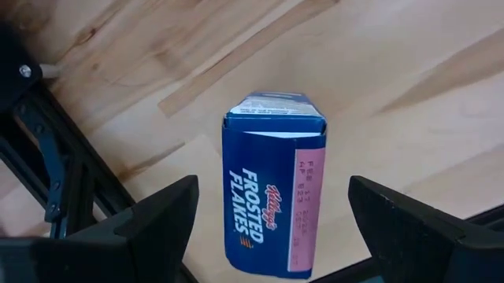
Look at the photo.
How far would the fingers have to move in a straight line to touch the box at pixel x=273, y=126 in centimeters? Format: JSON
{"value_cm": 2.9}
